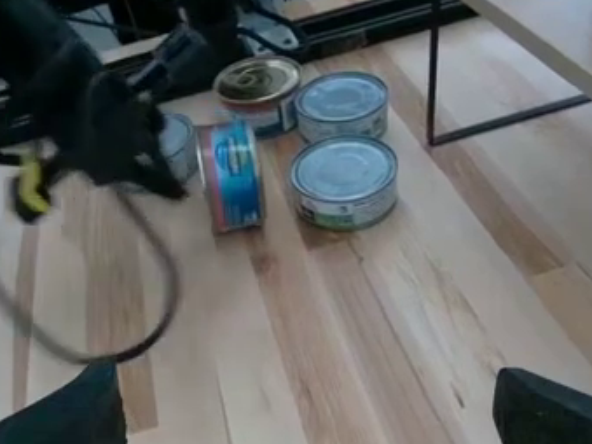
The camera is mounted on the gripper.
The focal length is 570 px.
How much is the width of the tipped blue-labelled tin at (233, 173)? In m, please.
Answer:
I'd estimate 0.044 m.
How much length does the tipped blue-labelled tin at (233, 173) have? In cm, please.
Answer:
Somewhere around 8.4 cm.
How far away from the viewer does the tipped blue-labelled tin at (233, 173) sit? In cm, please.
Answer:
The camera is 43.9 cm from the tipped blue-labelled tin at (233, 173).
